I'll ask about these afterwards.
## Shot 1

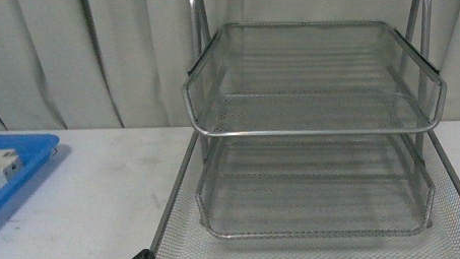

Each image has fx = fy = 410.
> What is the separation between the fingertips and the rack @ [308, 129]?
11.5 inches
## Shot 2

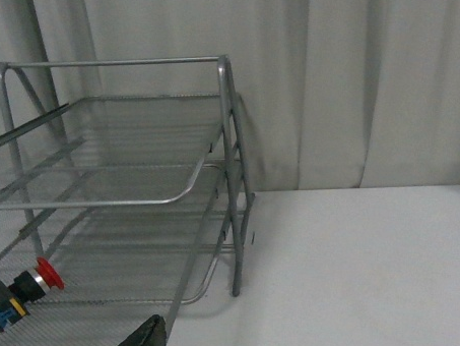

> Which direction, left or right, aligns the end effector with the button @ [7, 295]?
Left
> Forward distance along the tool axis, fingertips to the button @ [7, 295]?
7.7 inches
